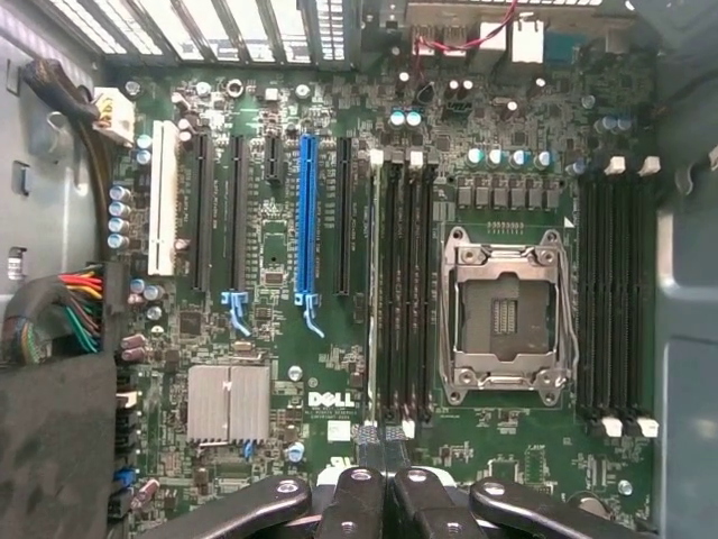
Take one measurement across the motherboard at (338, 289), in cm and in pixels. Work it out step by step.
Physical size: about 30.3 cm
Edges: (133, 292), (651, 286)
Size in pixels = sqrt((651 - 133)^2 + (292 - 286)^2) = 518 px
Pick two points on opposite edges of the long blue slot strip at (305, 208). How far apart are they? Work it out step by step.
Physical size: about 10.9 cm
Edges: (303, 135), (309, 328)
Size in pixels = sqrt((309 - 303)^2 + (328 - 135)^2) = 193 px
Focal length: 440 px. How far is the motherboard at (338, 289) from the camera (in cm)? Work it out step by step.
Depth = focal length * physical size / size in pixels = 440 * 30.3 / 518 = 25.7 cm
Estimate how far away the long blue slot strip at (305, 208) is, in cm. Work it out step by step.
Depth = focal length * physical size / size in pixels = 440 * 10.9 / 193 = 24.8 cm
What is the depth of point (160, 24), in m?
0.22
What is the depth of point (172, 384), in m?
0.26
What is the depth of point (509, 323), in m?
0.26
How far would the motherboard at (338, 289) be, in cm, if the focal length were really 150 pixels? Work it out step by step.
Depth = focal length * physical size / size in pixels = 150 * 30.3 / 518 = 8.8 cm
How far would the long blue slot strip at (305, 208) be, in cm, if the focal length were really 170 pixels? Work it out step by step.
Depth = focal length * physical size / size in pixels = 170 * 10.9 / 193 = 9.6 cm
